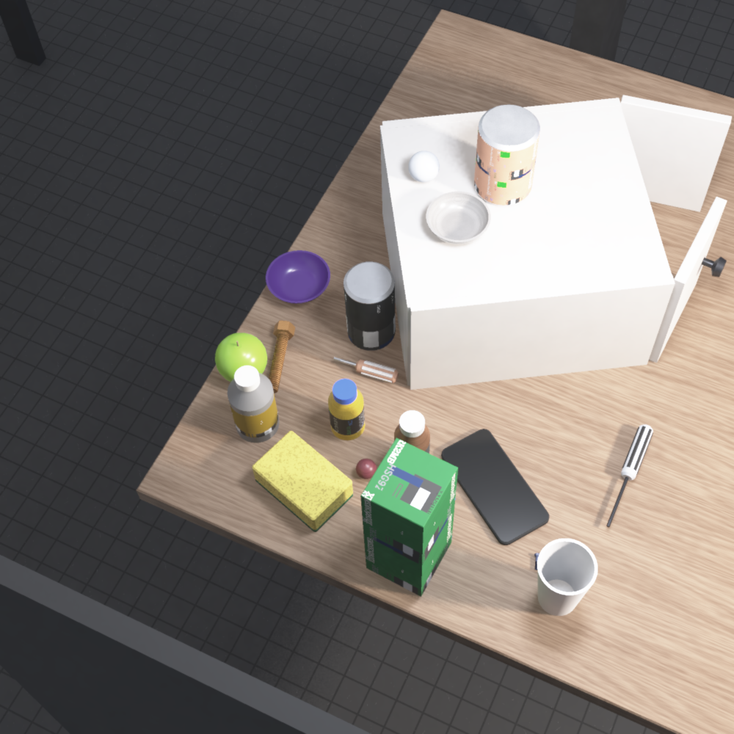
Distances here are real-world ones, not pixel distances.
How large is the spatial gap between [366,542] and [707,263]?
1.928ft

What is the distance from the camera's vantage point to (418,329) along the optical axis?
1.407 metres

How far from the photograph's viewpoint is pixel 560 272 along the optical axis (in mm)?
1395

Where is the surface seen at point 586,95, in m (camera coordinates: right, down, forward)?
(0.344, -0.424, 1.797)

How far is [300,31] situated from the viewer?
10.489 feet

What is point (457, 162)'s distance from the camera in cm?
149.0

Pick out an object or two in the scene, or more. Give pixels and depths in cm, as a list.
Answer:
- box [409, 516]: 120.9 cm
- screwdriver [633, 461]: 144.6 cm

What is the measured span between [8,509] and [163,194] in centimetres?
90.2

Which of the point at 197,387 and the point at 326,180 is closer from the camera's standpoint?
the point at 197,387

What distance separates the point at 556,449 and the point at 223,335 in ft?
4.419

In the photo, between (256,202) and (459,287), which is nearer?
(459,287)

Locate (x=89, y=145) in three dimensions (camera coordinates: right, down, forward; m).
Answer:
(-0.723, -0.578, 3.000)

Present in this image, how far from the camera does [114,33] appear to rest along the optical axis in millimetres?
3215

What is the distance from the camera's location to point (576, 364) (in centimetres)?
152.1

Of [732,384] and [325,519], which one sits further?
[732,384]

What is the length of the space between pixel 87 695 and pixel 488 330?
631 mm

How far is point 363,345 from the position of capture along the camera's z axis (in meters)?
1.551

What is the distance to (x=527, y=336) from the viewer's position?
4.750ft
